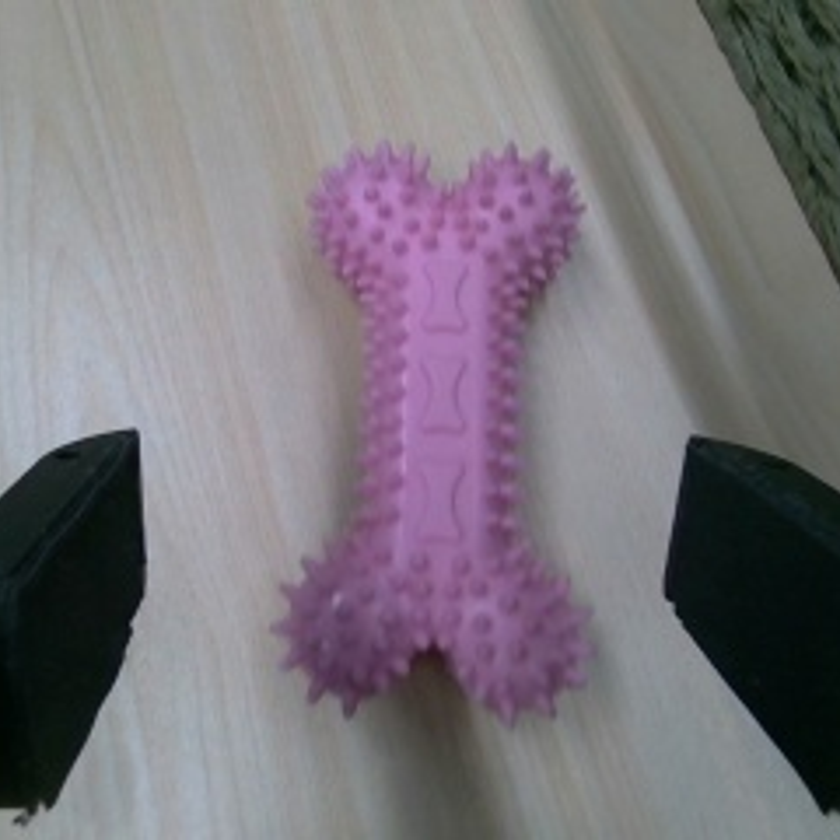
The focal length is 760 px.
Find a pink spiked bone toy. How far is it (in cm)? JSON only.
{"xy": [428, 579], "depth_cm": 13.8}
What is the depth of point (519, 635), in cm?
13.4
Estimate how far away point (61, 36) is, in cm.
21.3
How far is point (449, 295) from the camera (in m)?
0.154
